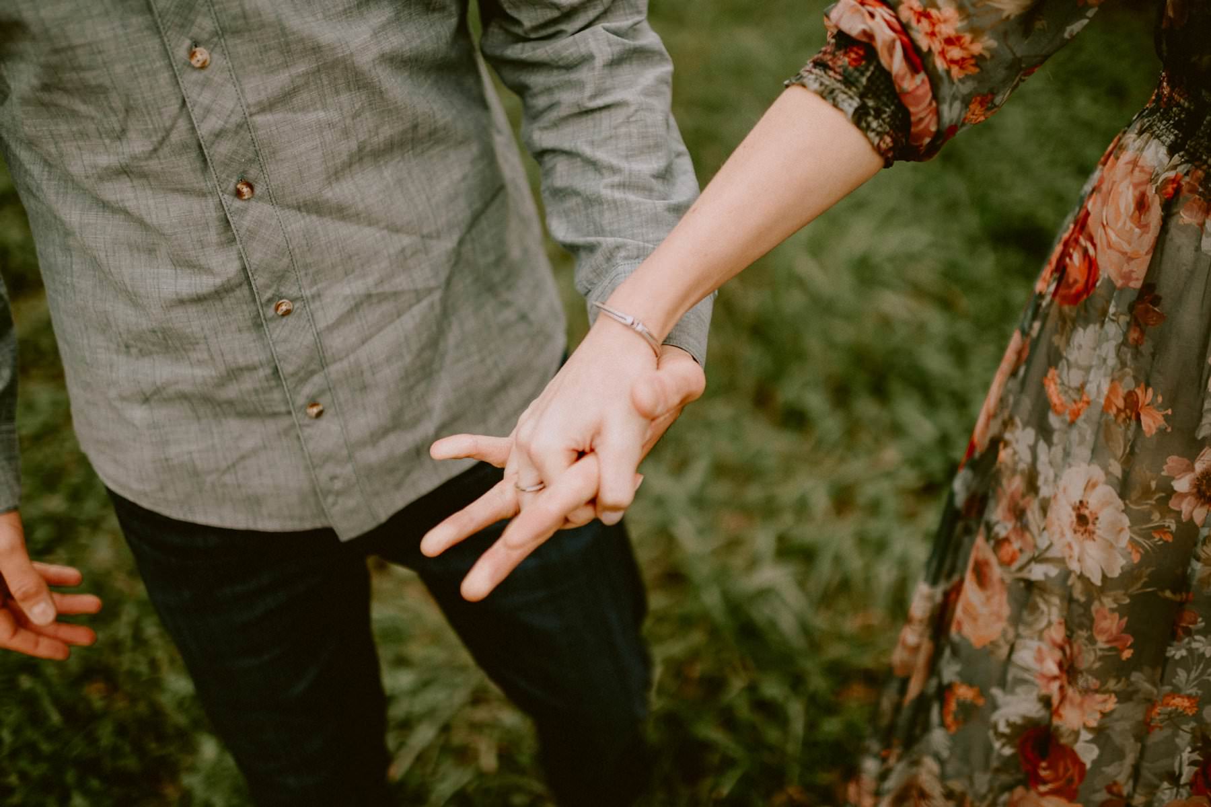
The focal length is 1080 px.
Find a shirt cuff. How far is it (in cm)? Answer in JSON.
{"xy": [683, 328], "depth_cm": 75.7}
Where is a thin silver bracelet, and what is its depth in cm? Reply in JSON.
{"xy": [631, 325], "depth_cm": 71.0}
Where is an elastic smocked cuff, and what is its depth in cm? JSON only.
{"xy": [860, 93], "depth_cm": 69.5}
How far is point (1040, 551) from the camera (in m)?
0.870
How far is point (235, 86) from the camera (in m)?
0.705
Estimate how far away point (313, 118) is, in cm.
73.3
